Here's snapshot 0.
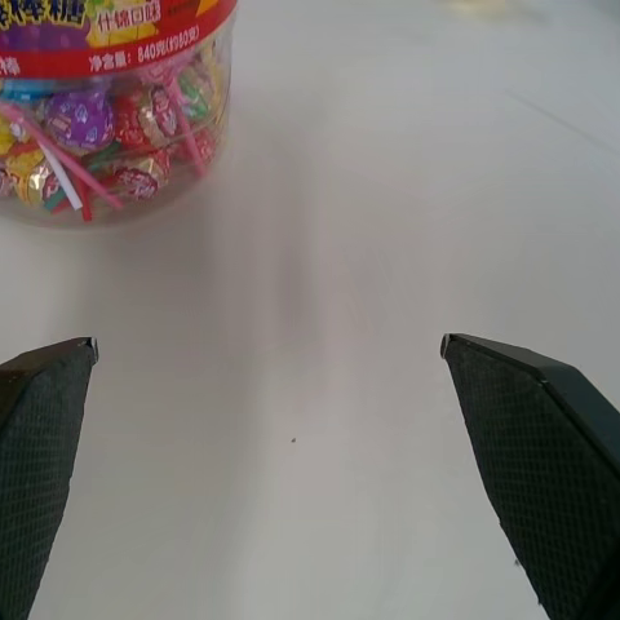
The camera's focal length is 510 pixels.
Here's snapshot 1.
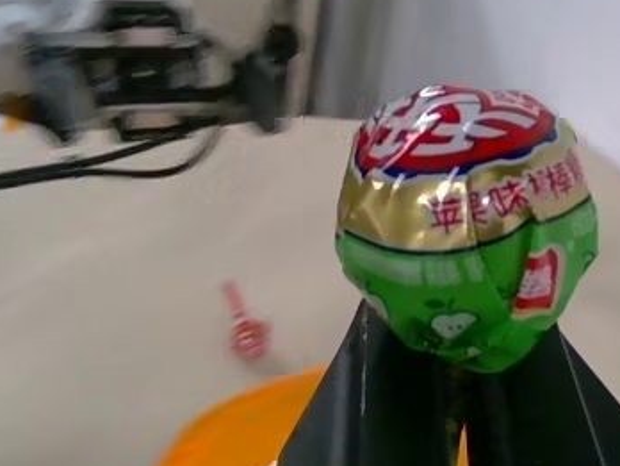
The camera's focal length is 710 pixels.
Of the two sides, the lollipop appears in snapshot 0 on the left.
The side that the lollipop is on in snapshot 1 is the right.
